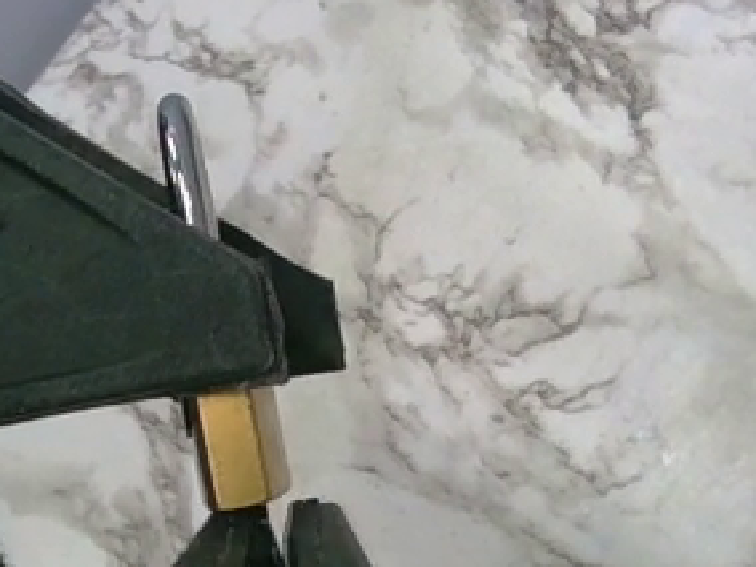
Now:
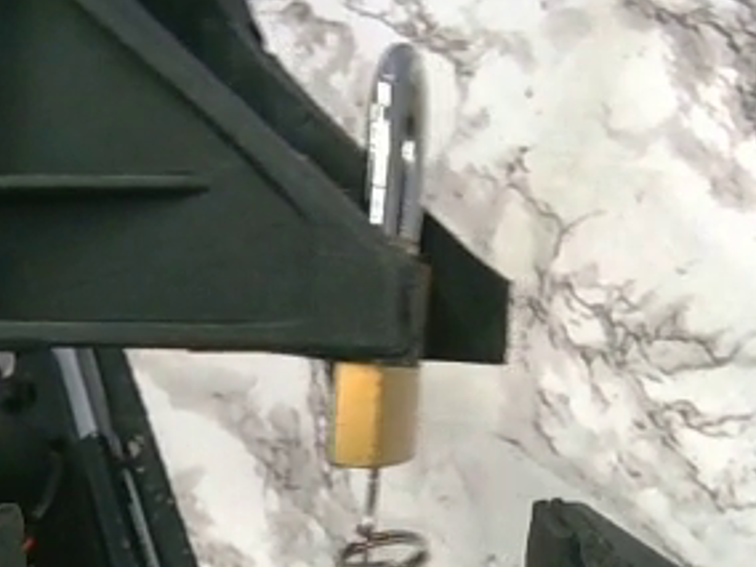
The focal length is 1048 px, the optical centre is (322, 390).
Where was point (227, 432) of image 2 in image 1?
[74, 530]
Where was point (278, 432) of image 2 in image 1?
[124, 518]
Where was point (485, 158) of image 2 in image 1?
[291, 173]
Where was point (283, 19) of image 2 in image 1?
[72, 85]
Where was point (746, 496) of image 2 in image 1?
[626, 470]
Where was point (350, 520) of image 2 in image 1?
out of view
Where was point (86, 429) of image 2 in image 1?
out of view
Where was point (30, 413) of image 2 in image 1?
out of view
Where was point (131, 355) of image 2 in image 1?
out of view
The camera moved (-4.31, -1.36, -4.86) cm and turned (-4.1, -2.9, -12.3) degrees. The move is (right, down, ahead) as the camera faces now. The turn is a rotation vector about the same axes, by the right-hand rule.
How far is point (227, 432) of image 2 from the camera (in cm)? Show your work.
Match in image 1: (74, 530)
Lens distortion: small
Without the rotation = (74, 530) rotated by (4.1, 2.9, 12.3) degrees = (114, 404)
Disparity in x = 114 - 227 = -113 px
Pixels from centre = 114 - 322 = -208 px
Depth = (focal length * move right - pixels from centre * move ahead) / disparity = (1048 * (-4.31) - (-208) * (-4.86)) / (-113) = (-4516.88 - 1010.88) / (-113) = -5527.76 / (-113) = 48.9 cm
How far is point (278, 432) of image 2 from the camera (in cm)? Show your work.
Match in image 1: (124, 518)
Lens distortion: small
Without the rotation = (124, 518) rotated by (4.1, 2.9, 12.3) degrees = (165, 403)
Disparity in x = 165 - 278 = -113 px
Pixels from centre = 165 - 322 = -157 px
Depth = (focal length * move right - pixels from centre * move ahead) / disparity = (1048 * (-4.31) - (-157) * (-4.86)) / (-113) = (-4516.88 - 763.02) / (-113) = -5279.9 / (-113) = 46.7 cm
